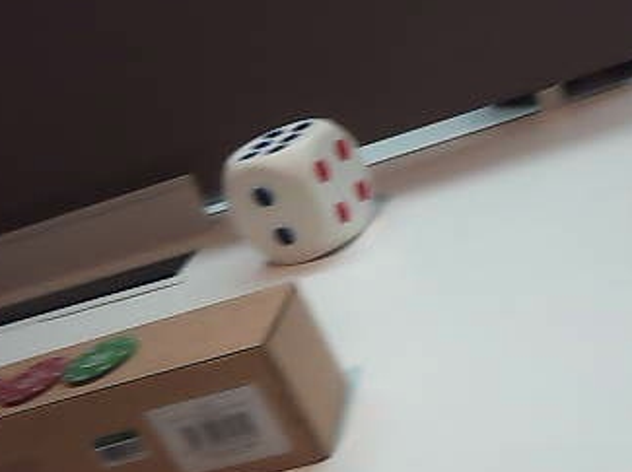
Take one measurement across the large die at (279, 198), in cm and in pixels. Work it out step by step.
True size: about 10.7 cm
Endpoints: (231, 216), (364, 167)
Size in the image = sqrt((364 - 231)^2 + (216 - 167)^2) = 142 px
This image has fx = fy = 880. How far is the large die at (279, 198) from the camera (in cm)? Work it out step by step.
Distance from the camera = focal length * true size / size in the image = 880 * 10.7 / 142 = 66.3 cm
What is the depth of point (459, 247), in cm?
57.2
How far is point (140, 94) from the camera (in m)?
0.788
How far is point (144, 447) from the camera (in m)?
0.428
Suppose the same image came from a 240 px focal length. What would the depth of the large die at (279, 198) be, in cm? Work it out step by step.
Distance from the camera = focal length * true size / size in the image = 240 * 10.7 / 142 = 18.1 cm
